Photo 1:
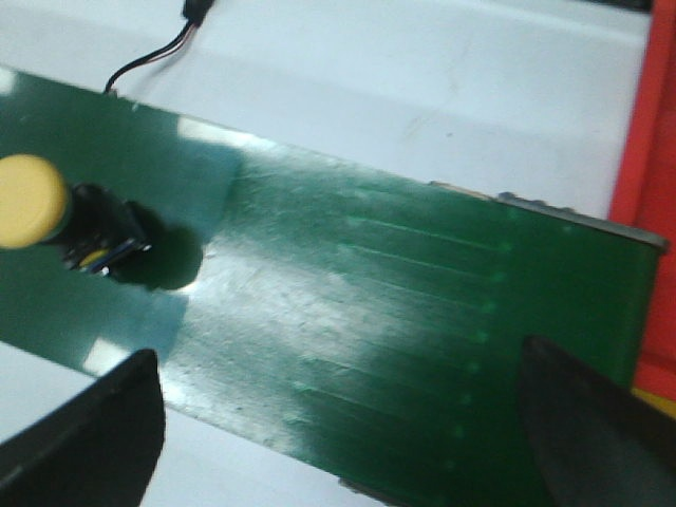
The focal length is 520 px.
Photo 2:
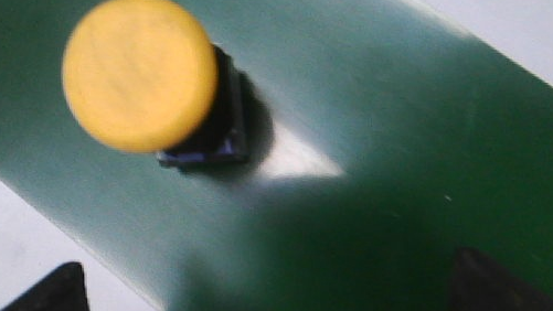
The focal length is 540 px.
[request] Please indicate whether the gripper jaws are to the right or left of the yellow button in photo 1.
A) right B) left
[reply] A
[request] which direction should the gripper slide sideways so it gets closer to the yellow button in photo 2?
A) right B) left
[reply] B
